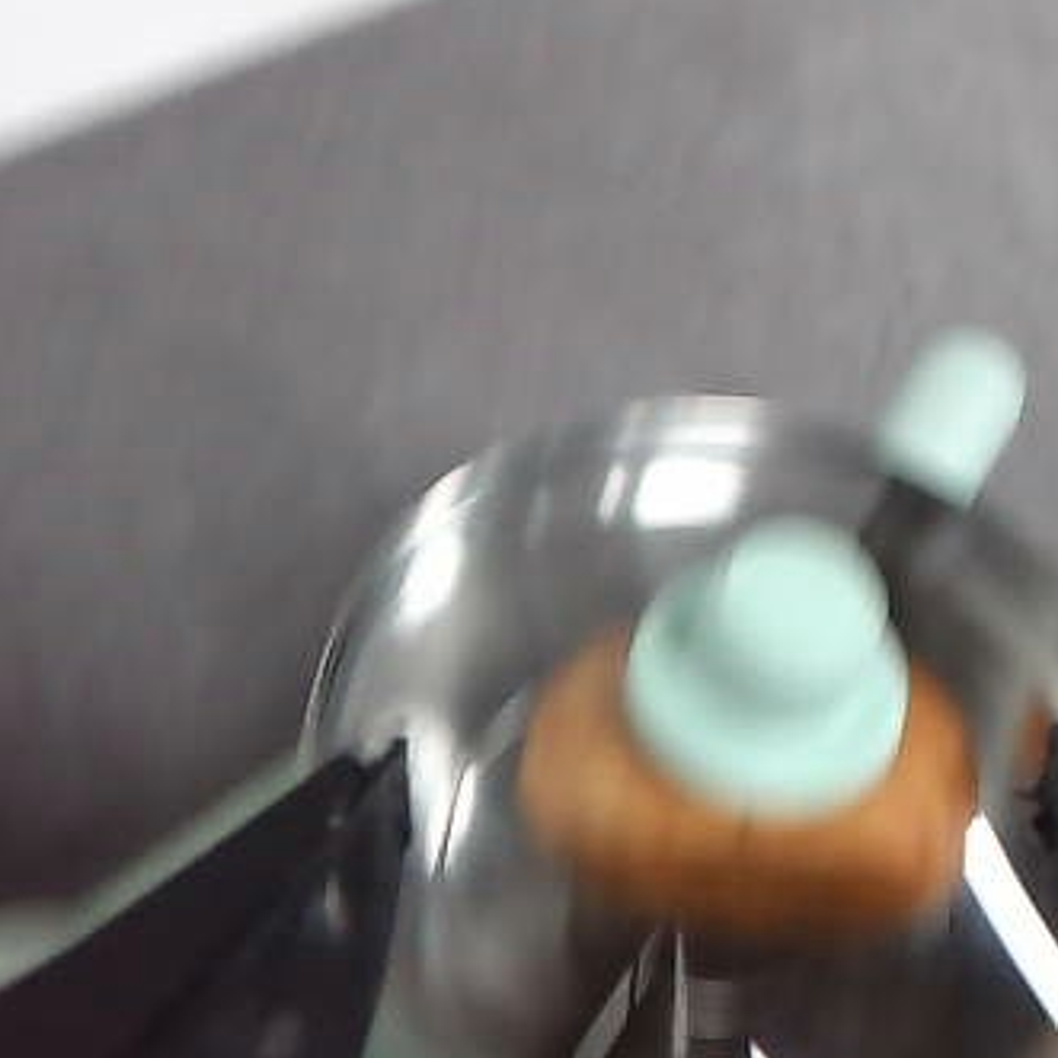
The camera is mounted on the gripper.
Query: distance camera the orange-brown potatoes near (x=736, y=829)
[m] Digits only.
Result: 0.253
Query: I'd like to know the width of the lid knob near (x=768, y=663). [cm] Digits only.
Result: 4.8
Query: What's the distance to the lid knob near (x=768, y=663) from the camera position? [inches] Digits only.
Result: 9.1
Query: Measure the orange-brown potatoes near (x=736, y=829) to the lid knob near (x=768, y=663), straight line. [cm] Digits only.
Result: 4.0
